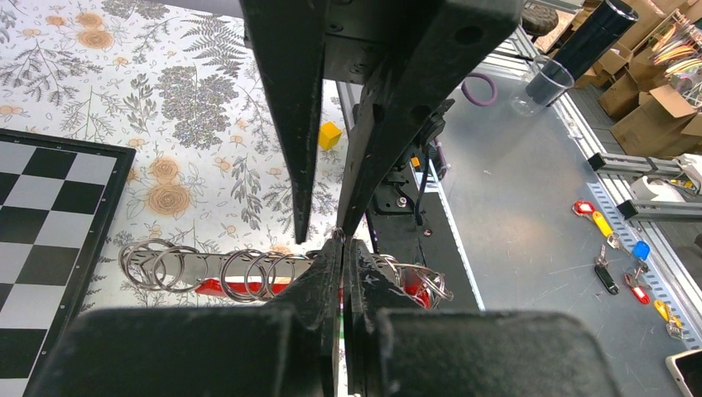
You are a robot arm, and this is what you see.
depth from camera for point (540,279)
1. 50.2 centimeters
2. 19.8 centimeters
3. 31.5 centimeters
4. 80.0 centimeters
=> 1.
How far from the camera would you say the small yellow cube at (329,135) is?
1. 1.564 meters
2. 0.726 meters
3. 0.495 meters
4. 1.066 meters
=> 3.
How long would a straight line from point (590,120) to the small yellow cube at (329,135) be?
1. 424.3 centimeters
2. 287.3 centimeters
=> 2.
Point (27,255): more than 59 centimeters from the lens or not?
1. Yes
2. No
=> 2.
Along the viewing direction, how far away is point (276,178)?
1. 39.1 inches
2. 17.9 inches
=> 2.
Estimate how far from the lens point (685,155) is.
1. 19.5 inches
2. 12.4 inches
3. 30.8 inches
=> 3.
